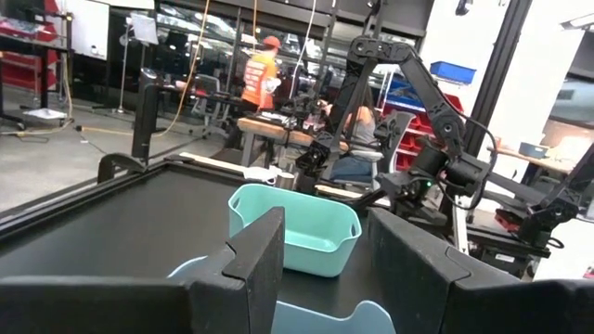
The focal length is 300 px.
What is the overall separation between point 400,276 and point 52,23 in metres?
4.784

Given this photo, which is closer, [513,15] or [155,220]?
[155,220]

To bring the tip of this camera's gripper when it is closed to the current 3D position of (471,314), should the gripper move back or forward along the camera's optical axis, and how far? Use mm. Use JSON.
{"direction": "back", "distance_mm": 56}

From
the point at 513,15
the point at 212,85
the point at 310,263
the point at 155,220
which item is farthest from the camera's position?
the point at 212,85

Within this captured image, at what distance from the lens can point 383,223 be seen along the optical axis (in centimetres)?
9.1

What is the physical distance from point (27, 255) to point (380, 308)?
1.398 feet

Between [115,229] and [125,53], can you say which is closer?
[115,229]

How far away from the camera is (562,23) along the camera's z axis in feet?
10.328

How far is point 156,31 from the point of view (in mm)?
3838

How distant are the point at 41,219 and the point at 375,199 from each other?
27.68 inches

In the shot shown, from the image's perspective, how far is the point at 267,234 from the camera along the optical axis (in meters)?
0.080

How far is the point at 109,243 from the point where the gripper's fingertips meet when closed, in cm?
44.2

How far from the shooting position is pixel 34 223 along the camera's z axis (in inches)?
17.15

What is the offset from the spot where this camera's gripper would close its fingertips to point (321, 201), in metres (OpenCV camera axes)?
(0.032, 0.043, 0.478)

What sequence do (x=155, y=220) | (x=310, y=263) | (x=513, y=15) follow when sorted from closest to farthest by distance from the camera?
(x=310, y=263), (x=155, y=220), (x=513, y=15)

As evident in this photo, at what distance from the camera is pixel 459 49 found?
3670 millimetres

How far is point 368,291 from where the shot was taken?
1.480 feet

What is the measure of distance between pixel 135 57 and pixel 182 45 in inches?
27.80

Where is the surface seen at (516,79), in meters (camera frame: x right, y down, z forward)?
(2.444, -1.026, 3.353)

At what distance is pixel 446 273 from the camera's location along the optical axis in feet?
0.202

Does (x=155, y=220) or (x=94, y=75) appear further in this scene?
(x=94, y=75)

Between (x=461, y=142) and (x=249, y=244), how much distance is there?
2.025 feet

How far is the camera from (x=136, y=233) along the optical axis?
0.476 m

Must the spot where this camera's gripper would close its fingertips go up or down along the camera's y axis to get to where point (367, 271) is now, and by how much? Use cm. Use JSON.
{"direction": "down", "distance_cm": 15.2}

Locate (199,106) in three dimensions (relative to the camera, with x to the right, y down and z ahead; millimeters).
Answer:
(-1309, -832, 3899)

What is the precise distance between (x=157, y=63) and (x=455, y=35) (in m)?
3.805

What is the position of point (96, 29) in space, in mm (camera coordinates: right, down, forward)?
(-2566, -1776, 3742)
